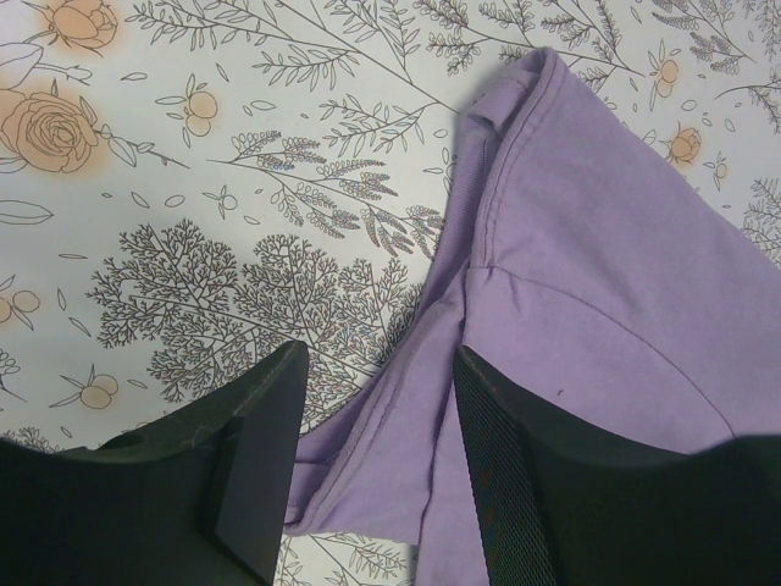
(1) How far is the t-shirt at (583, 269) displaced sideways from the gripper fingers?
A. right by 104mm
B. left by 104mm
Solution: A.
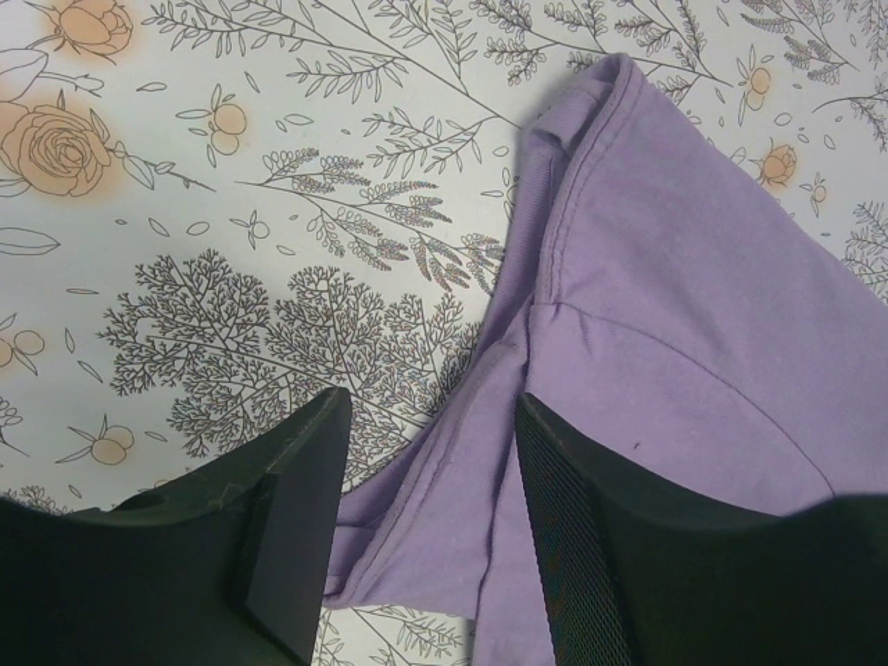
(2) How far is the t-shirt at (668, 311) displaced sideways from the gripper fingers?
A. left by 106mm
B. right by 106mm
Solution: B.
